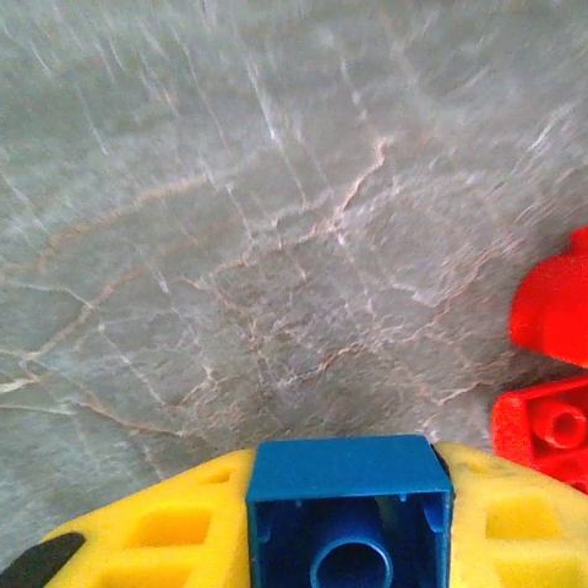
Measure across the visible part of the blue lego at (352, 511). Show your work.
Physical size ≈ 2.9 cm
Opposite edges: (248, 511), (451, 511)
Size in the image = 451 − 248 = 203 px
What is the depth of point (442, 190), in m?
0.119
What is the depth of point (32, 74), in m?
0.103
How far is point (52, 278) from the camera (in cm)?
10.6
